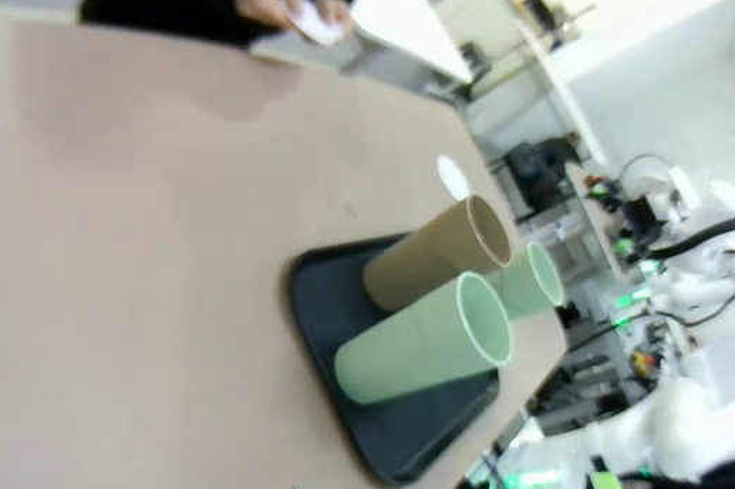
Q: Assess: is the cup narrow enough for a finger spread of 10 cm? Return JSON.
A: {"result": true}
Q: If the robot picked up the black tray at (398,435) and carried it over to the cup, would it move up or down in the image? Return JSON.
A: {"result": "up"}
